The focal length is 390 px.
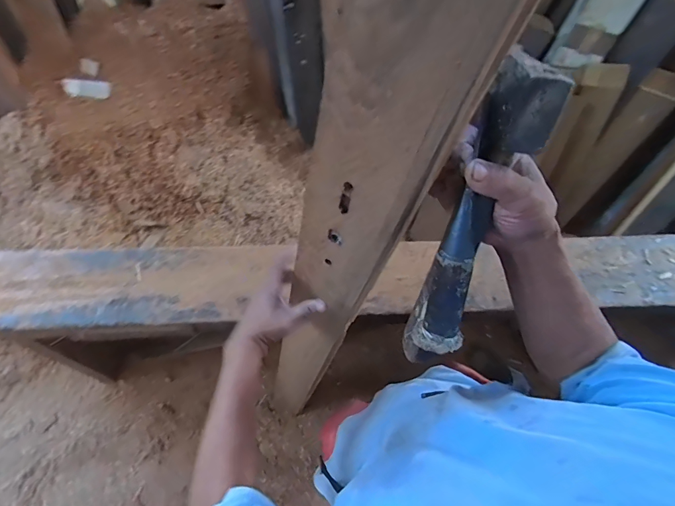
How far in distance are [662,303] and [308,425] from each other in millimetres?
1111

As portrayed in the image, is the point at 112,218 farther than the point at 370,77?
Yes

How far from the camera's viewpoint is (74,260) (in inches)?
34.47

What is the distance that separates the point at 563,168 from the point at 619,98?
33.6 cm

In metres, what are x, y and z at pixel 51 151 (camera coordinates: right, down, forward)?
(-0.817, -0.289, 1.117)

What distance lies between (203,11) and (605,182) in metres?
1.387

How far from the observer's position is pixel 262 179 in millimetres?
1205

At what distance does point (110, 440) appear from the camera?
134.6 cm

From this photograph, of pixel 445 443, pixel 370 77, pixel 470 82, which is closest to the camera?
pixel 470 82

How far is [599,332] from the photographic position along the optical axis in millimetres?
417

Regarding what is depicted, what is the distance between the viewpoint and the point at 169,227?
1195 millimetres

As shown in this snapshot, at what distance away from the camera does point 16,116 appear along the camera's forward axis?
112.1cm

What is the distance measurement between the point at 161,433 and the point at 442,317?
52.74 inches

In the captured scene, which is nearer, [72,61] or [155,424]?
[72,61]

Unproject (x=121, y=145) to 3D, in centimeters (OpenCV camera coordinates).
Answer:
(-61.3, -30.5, 110.8)

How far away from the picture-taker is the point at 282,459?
136.2 centimetres

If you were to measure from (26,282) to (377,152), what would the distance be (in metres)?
0.904

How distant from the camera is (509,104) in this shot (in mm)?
300

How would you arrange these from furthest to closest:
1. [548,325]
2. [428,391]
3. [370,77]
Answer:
[428,391]
[548,325]
[370,77]

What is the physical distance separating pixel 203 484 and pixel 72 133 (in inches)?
42.70

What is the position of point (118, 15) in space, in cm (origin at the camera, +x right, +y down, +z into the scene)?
(-60.5, -65.8, 108.2)

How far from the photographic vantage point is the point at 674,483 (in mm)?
219

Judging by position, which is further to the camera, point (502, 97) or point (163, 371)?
point (163, 371)
